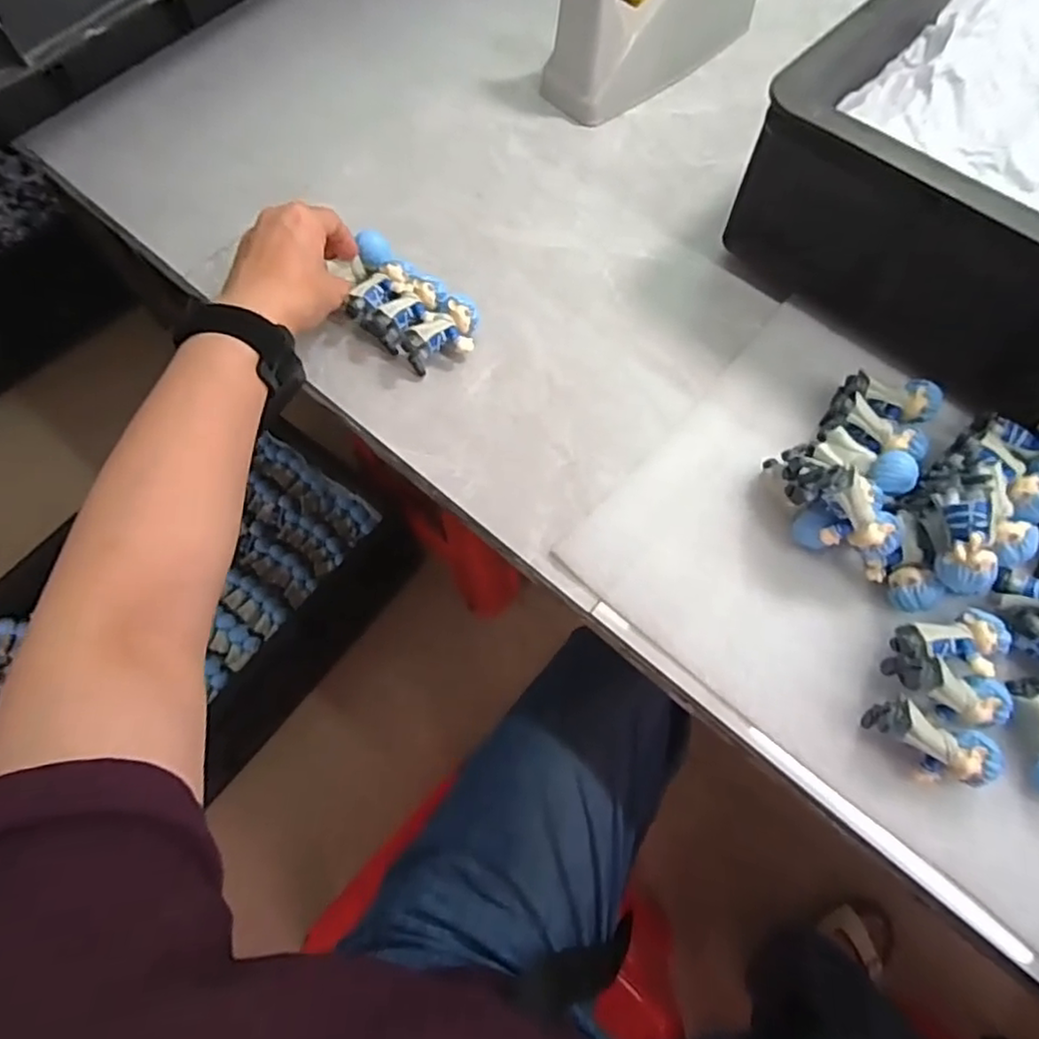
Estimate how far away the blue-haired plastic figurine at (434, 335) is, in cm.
45.2
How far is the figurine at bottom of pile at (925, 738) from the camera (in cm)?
33.7
